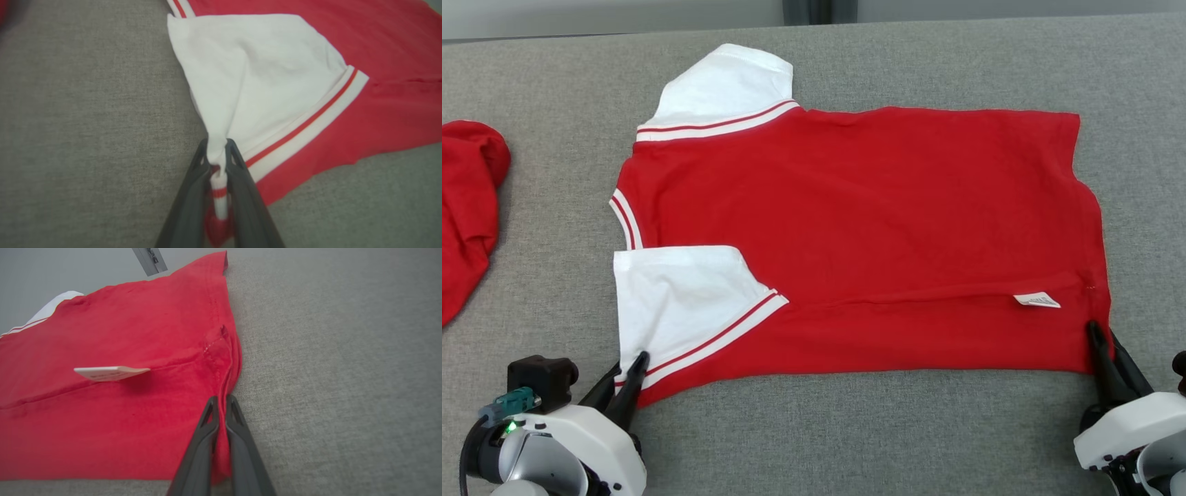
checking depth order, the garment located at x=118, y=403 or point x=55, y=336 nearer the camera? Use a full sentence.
Between point x=55, y=336 and the garment located at x=118, y=403, the nearer to the camera turns out to be the garment located at x=118, y=403.
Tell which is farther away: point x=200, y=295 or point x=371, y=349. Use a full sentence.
Between point x=371, y=349 and point x=200, y=295, the one that lies farther from the camera is point x=200, y=295.
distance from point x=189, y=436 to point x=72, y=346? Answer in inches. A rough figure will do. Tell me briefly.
From point x=189, y=436 to point x=72, y=346 it is 7 in.
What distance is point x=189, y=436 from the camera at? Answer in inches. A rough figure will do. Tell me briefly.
In camera coordinates, point x=189, y=436 has a depth of 4 in.
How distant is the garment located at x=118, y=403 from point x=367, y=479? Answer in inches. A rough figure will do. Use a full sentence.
Going straight from point x=367, y=479 to the garment located at x=118, y=403 covers 6 in.
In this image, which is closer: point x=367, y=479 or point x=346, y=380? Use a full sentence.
Of point x=367, y=479 and point x=346, y=380, the shallower in depth is point x=367, y=479.
